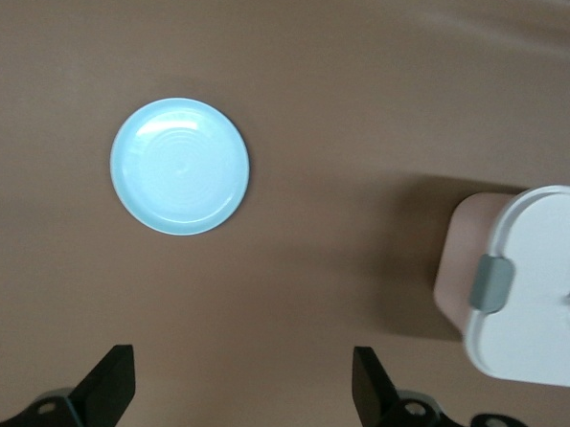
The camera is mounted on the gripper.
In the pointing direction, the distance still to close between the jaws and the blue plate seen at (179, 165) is 36.2 centimeters.
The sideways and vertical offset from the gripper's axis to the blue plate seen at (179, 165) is 11.1 centimeters left and 11.7 centimeters up.
